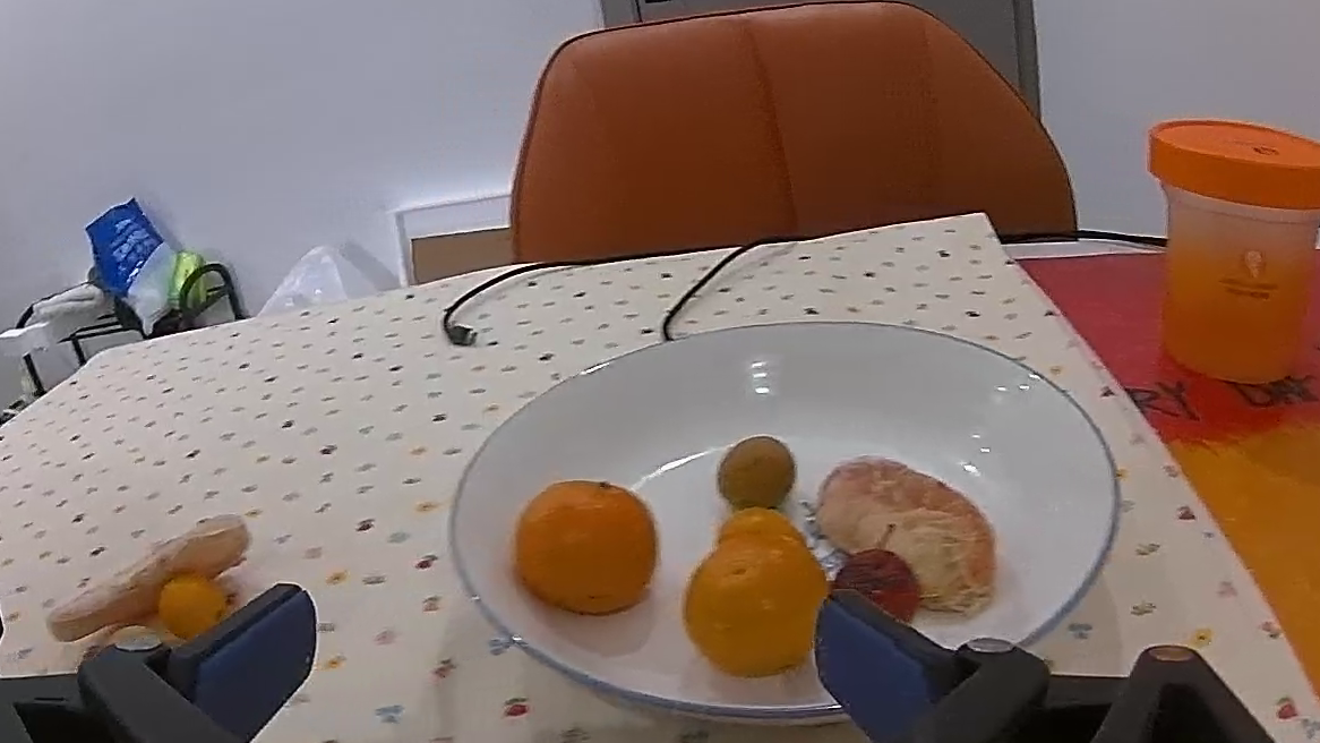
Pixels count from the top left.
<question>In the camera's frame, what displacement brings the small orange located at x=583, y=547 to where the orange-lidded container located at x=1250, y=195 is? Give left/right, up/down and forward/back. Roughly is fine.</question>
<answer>Right by 275 mm, up by 124 mm, forward by 17 mm.</answer>
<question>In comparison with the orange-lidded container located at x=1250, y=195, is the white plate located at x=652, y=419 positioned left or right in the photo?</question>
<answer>Left.</answer>
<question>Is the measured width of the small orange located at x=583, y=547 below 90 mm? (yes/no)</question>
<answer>Yes.</answer>
